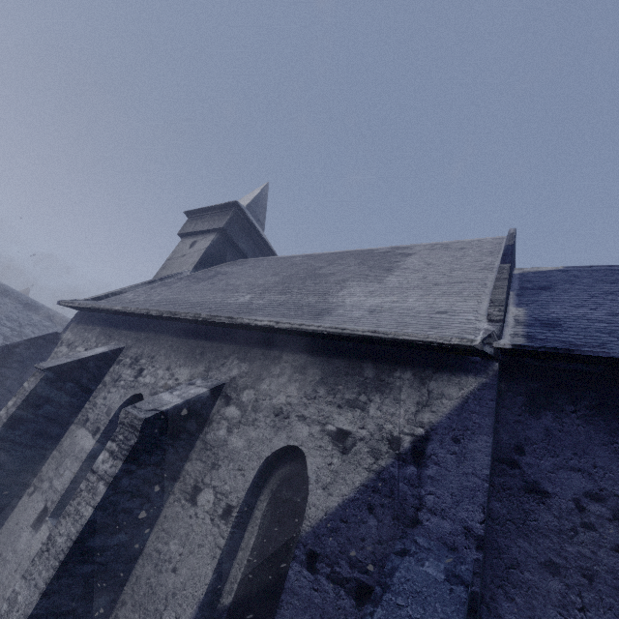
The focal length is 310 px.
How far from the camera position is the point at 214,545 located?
4215 millimetres

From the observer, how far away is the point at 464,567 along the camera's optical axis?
2.89m

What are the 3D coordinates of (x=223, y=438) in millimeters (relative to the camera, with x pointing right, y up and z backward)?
(-1424, -2148, -5148)

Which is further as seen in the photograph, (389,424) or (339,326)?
(339,326)

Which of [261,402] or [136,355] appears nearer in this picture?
[261,402]

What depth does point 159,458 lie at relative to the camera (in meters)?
4.85

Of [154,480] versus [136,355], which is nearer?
[154,480]

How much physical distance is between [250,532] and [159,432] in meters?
2.01

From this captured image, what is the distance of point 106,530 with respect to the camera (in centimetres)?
426

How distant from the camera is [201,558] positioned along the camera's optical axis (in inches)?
165

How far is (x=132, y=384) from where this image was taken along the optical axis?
726 cm

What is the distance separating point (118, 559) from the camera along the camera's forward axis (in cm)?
439

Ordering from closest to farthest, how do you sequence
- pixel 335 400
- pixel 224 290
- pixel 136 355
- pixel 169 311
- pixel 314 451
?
pixel 314 451 < pixel 335 400 < pixel 169 311 < pixel 136 355 < pixel 224 290

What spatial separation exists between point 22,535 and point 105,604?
3.38 meters

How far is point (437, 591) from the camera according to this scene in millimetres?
2682

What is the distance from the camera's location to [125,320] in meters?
9.30

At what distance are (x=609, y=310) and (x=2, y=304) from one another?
32525 millimetres

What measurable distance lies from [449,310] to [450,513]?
2.86 metres

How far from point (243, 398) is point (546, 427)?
4.33m

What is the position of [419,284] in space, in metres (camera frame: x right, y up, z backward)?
(2.34, 0.53, -6.61)

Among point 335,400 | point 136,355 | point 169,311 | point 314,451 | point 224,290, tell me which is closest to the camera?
point 314,451

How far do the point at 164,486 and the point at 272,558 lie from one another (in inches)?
80.8

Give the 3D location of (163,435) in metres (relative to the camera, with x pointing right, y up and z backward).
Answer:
(-2.30, -1.99, -4.88)
